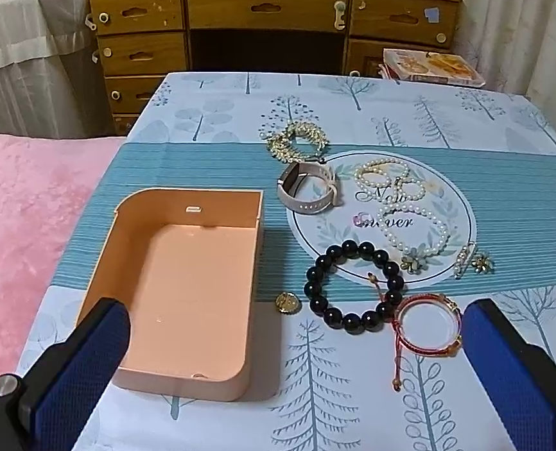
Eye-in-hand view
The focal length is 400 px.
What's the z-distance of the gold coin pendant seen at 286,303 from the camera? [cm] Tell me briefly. It's 32.1 centimetres away.
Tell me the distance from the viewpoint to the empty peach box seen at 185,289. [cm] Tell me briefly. Maybe 33.3 centimetres.
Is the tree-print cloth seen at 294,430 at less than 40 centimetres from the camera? Yes
